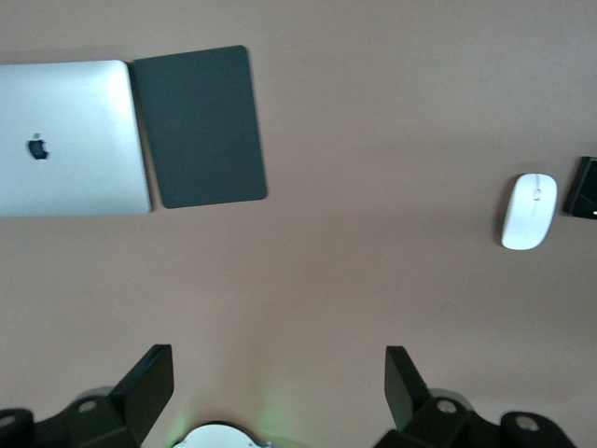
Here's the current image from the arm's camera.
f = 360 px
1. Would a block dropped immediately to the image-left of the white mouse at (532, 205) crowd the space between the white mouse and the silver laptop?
Yes
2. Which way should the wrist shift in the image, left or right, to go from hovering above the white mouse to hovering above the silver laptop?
Left
